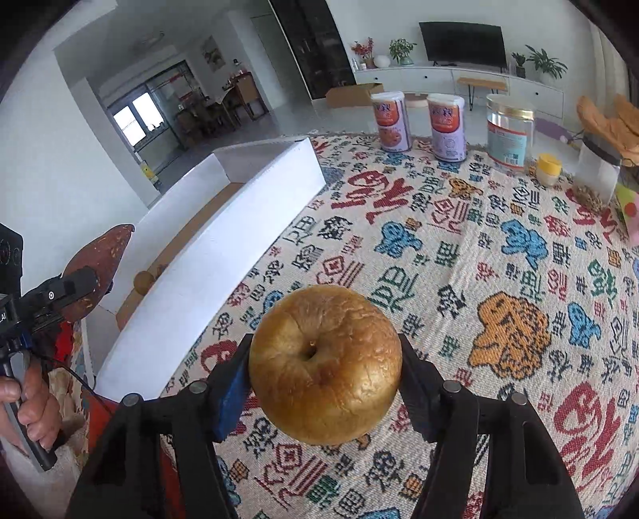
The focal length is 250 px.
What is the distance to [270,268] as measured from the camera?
33.6 centimetres

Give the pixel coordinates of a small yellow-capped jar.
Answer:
(549, 170)

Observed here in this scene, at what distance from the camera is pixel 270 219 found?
0.346m

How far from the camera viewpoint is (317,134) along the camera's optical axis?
1.999ft

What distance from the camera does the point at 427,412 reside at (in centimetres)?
6.3

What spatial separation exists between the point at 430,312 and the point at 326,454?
0.168 m

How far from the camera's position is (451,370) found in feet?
0.611

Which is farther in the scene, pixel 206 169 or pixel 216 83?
pixel 216 83

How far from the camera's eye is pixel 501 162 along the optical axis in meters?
0.299

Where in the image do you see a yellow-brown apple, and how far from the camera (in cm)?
(326, 365), 7.9 cm

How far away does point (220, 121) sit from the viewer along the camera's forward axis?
3479 mm

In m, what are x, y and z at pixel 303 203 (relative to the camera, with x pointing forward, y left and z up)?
(0.391, 0.032, 0.117)

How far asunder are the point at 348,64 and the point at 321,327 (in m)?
3.263

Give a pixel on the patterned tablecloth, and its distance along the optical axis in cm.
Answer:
(459, 256), 24.8 cm

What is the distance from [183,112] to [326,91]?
3.279 metres

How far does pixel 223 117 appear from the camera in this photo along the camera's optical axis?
10.999 ft

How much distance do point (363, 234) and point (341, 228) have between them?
0.114 feet

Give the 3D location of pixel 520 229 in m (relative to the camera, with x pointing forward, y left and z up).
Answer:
(0.240, -0.257, 0.058)

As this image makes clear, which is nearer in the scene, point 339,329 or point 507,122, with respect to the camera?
point 339,329

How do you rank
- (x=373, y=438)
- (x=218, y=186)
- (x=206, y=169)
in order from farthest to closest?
(x=218, y=186)
(x=206, y=169)
(x=373, y=438)
